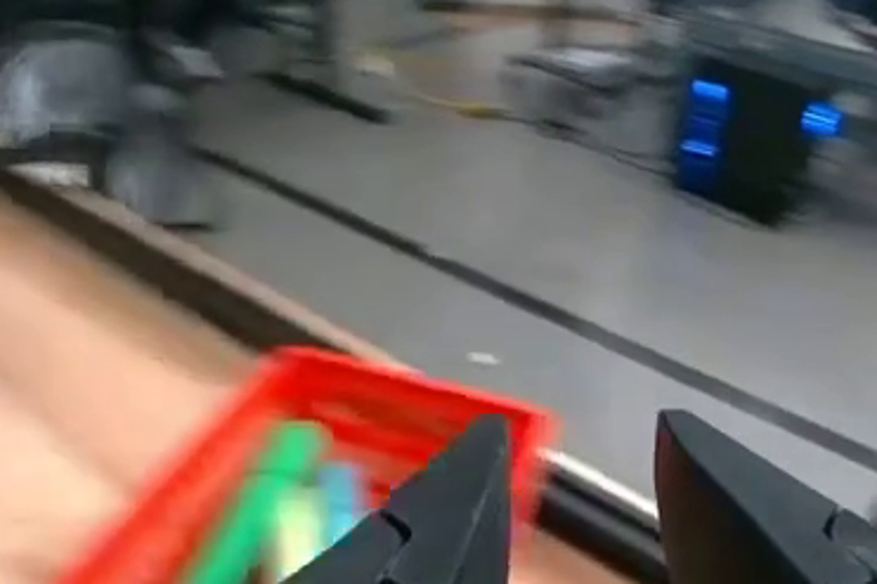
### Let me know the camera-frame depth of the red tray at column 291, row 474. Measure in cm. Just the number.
28.5

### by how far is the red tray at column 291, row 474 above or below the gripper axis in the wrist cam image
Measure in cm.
10.2 down

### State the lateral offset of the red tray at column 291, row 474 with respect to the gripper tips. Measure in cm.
9.6 to the left

